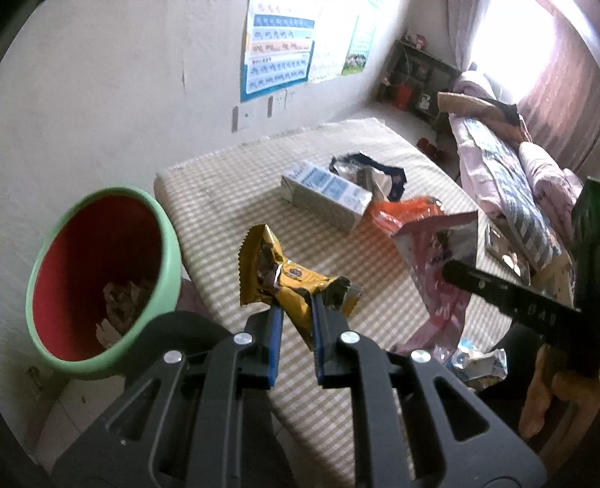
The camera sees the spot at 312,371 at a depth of 7.5 in.
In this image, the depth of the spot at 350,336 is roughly 3.1 in.
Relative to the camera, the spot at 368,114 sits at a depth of 66.9 in.
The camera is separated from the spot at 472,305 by 10.2 in.
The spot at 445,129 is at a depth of 70.1 in.
